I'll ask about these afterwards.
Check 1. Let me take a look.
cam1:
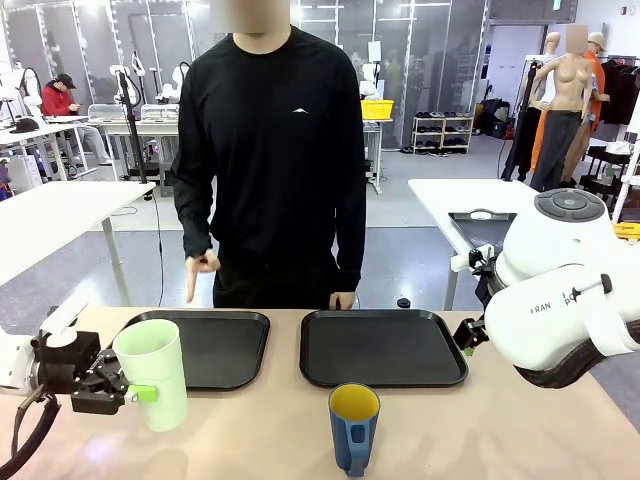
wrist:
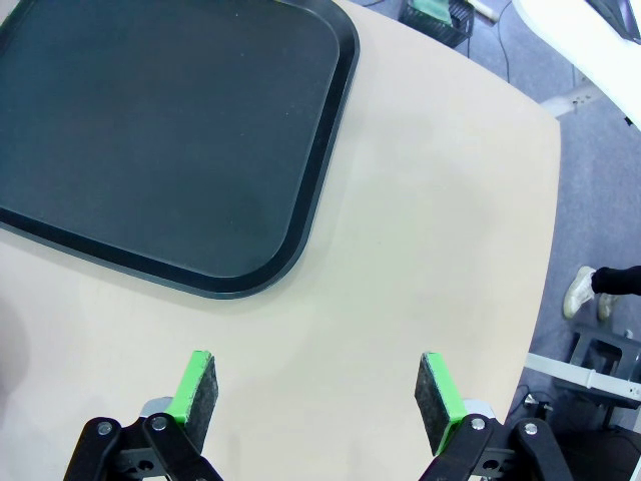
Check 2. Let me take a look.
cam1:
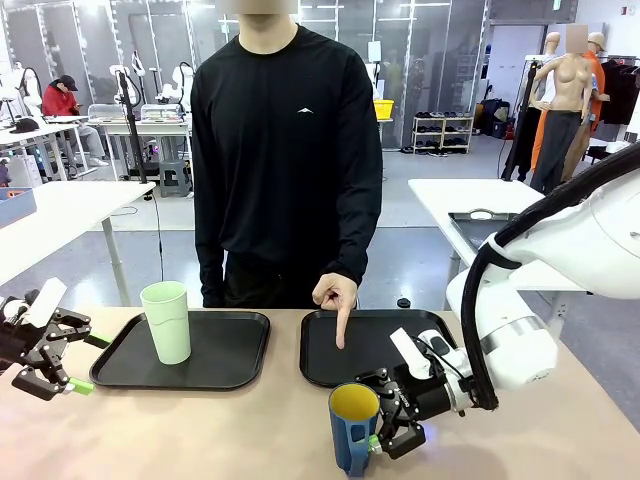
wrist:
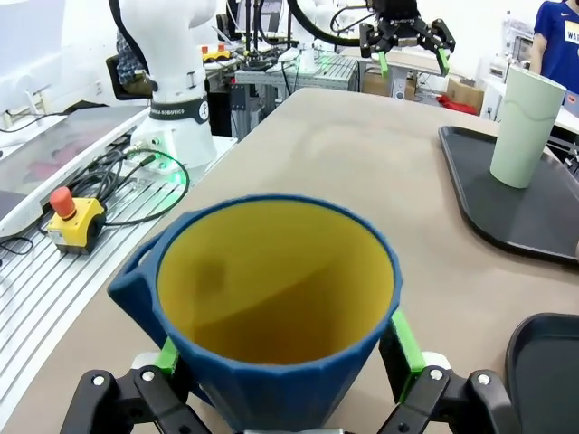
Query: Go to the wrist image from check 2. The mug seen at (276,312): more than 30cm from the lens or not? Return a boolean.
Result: False
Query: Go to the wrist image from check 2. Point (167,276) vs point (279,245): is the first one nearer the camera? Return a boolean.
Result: True
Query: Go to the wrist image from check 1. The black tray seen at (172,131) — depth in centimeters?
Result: 24.3
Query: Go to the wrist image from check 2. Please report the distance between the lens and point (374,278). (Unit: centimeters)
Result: 11.5
